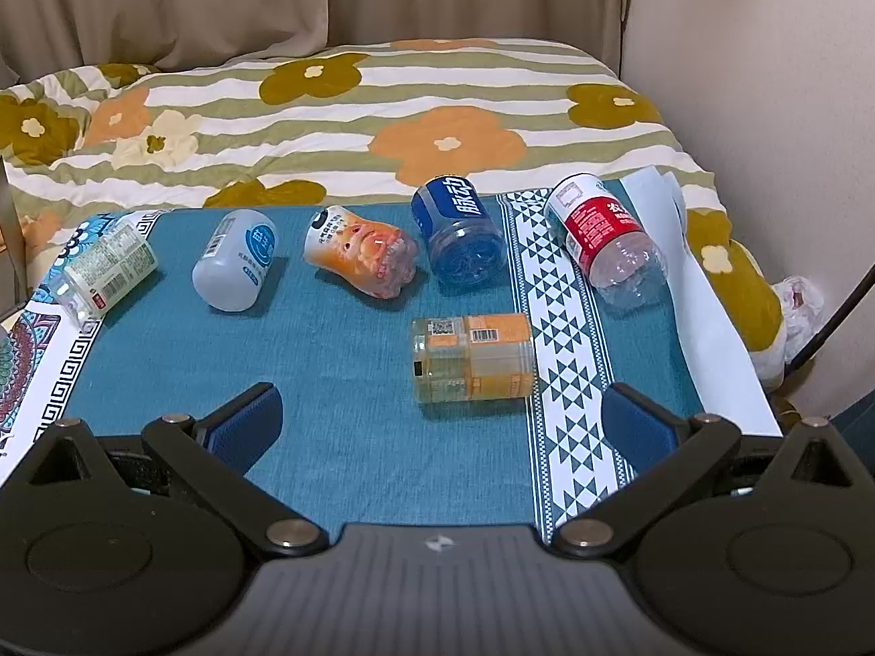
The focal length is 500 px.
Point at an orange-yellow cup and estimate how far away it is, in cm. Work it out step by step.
Location: (474, 357)
Opposite edges: (412, 363), (534, 354)
Size in the image = √((534 − 412)² + (363 − 354)²) = 122 px
Actual size ≈ 8.0 cm
Distance = focal length × actual size ÷ size in the image = 500 × 8.0 ÷ 122 = 32.8 cm
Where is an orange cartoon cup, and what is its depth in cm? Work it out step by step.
Location: (364, 250)
Opposite edges: (310, 225), (413, 277)
Size in the image = √((413 − 310)² + (277 − 225)²) = 115 px
Actual size ≈ 9.8 cm
Distance = focal length × actual size ÷ size in the image = 500 × 9.8 ÷ 115 = 42.6 cm
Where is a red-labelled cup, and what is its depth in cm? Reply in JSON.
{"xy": [608, 233], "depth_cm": 39.6}
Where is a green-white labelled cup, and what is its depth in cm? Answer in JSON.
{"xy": [106, 267], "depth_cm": 39.6}
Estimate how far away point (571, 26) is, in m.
1.439
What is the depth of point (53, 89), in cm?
116.1
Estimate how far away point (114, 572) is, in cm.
4.1
